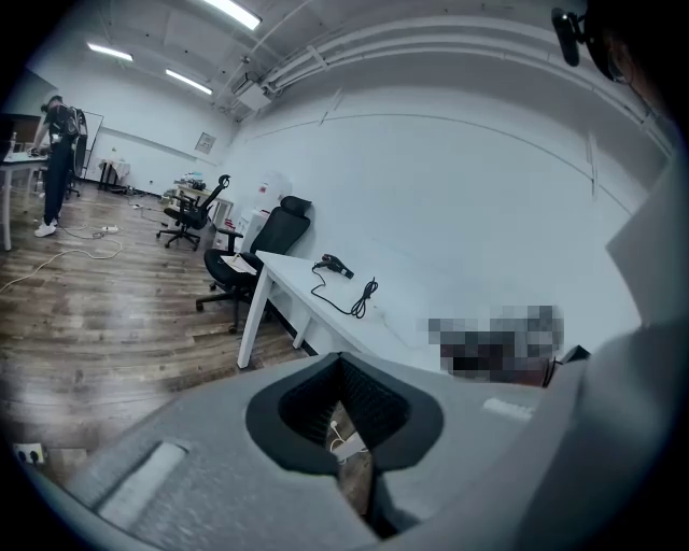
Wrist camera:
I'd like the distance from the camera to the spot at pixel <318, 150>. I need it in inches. 58.1
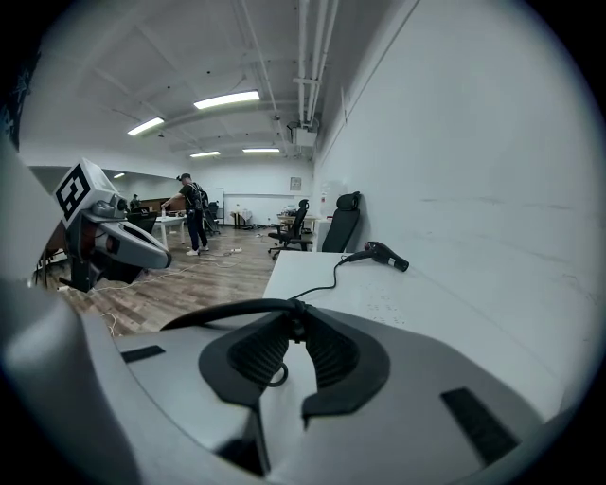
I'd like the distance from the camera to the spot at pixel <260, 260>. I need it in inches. 103.5
